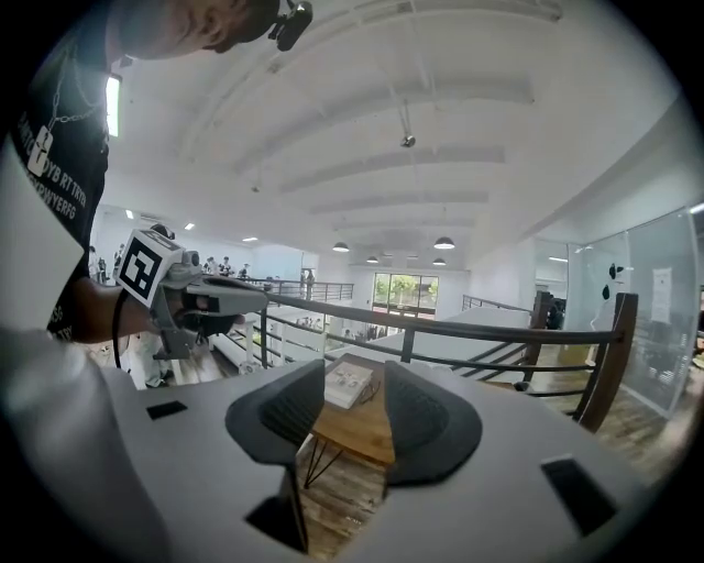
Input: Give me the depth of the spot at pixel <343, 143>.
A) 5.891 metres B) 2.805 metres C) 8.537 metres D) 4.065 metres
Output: B
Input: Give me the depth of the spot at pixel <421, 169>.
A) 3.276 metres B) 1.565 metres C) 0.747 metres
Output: A
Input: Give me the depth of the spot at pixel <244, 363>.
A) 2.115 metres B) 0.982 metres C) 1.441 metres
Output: C
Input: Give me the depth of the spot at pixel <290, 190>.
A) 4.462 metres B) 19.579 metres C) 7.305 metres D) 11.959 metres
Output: A
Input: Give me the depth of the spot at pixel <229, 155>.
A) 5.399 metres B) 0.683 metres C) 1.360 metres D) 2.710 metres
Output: D
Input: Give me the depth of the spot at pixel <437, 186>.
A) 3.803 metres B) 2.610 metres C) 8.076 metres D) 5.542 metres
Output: A
